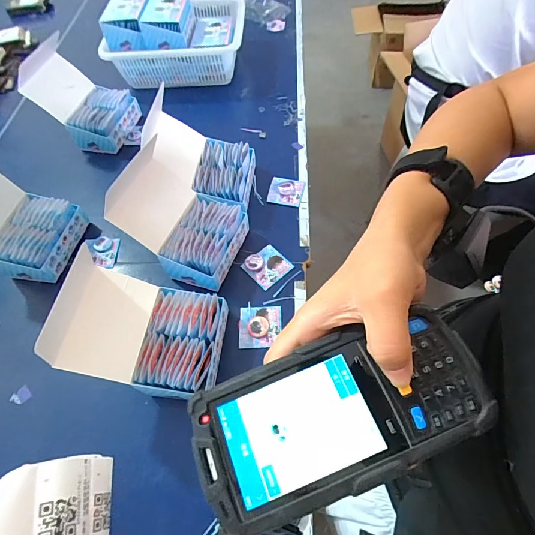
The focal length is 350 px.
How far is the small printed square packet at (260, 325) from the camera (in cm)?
55.5
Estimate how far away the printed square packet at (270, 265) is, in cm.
61.4
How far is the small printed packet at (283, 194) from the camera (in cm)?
70.8
